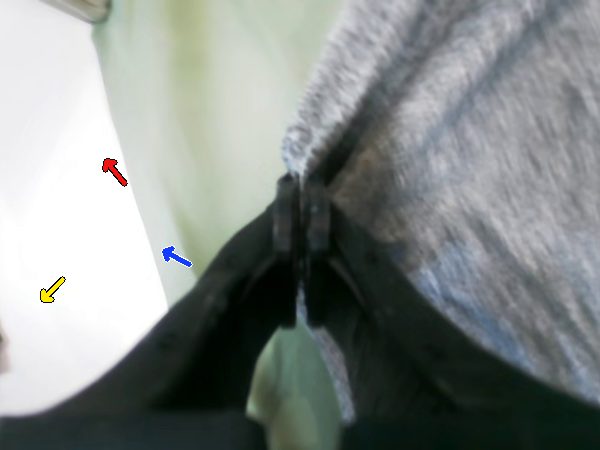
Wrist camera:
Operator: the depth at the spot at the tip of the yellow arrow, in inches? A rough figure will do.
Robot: The z-distance from the camera to the spot at the tip of the yellow arrow is 11 in.
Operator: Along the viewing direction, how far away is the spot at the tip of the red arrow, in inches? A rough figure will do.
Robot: The spot at the tip of the red arrow appears at a camera distance of 9 in.
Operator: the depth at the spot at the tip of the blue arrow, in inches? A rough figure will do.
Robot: The depth at the spot at the tip of the blue arrow is 9 in.
